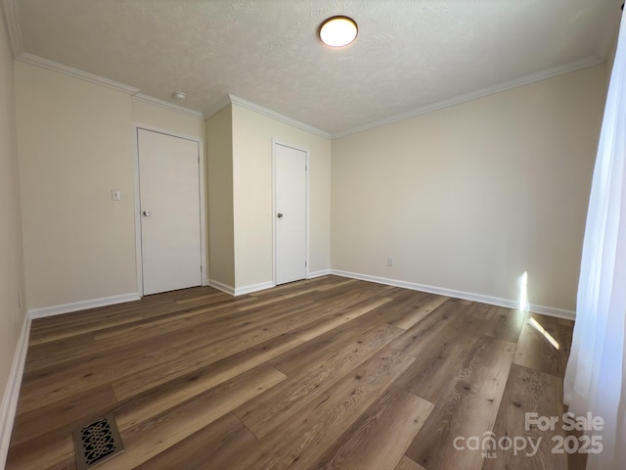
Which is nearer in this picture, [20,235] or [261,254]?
[20,235]

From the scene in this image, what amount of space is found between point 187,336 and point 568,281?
3.51 meters

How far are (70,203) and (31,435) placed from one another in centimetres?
220

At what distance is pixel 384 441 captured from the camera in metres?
1.03

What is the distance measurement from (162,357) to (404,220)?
3088 millimetres

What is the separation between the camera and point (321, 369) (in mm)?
1516

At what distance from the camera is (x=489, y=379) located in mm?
1439

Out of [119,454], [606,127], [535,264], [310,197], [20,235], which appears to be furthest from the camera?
[310,197]

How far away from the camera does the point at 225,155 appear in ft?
10.2

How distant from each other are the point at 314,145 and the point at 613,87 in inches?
129

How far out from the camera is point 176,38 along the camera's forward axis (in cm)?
196

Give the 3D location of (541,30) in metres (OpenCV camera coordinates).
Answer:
(1.76, -1.58, 1.86)

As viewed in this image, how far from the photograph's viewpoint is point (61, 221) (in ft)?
7.82

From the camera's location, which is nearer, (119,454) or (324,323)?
(119,454)

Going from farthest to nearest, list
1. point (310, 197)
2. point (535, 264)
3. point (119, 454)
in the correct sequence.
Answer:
point (310, 197), point (535, 264), point (119, 454)

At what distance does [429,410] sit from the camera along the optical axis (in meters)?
1.19

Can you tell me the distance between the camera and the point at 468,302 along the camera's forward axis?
2816mm

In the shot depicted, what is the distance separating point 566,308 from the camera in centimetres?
232

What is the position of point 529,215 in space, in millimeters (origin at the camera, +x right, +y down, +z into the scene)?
(2233, -197, 2479)

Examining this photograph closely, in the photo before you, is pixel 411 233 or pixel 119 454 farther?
pixel 411 233

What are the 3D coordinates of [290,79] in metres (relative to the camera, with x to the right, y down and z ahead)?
(-0.23, -1.64, 2.54)

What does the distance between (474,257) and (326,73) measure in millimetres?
2630

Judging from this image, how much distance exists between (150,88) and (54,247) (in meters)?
1.93
